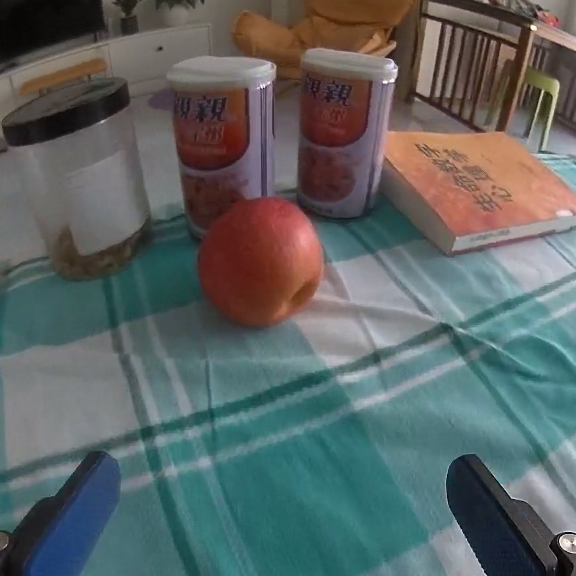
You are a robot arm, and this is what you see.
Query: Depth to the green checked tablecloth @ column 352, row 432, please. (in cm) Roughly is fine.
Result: 19 centimeters.
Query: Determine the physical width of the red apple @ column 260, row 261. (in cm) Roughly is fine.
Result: 6 centimeters.
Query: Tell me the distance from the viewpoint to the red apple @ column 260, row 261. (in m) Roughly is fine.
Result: 0.19 meters.
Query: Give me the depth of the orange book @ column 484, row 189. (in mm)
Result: 289 millimeters.
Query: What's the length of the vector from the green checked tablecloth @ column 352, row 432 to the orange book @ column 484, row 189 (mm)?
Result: 239 millimeters.
